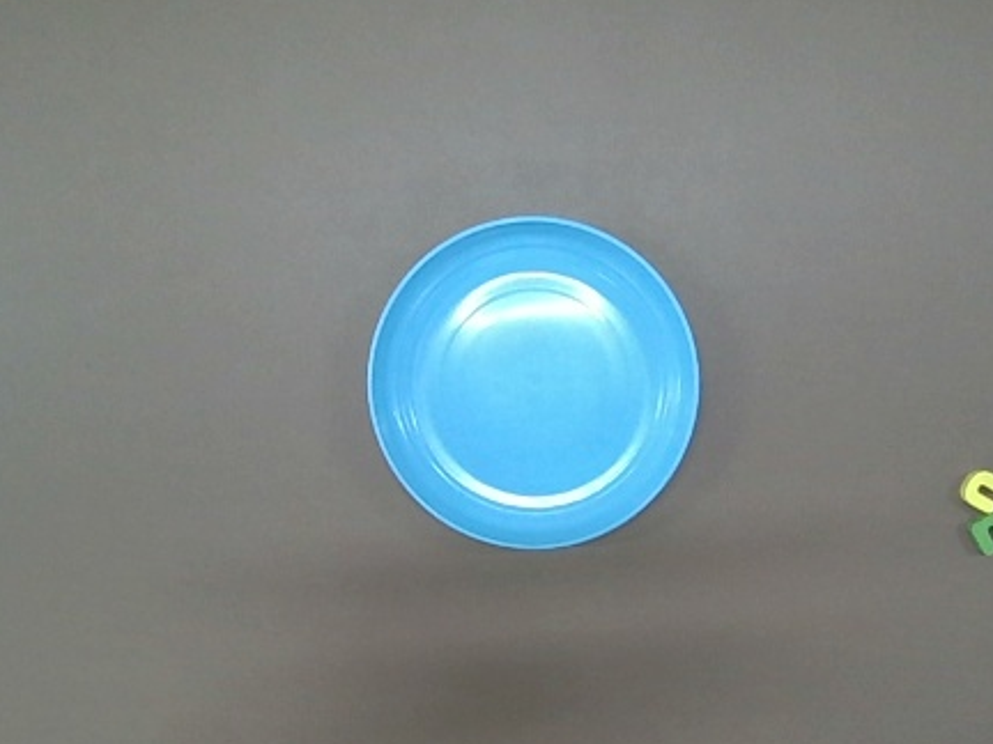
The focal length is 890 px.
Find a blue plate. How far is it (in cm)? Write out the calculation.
Location: (532, 368)
Edges: (368, 383), (697, 383)
Size in pixels = 697 - 368 = 329 px
Physical size ≈ 19.6 cm
Depth = focal length × physical size / size in pixels = 890 × 19.6 / 329 = 53.0 cm
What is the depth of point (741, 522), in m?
0.566
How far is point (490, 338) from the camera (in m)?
0.544
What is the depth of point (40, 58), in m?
0.528
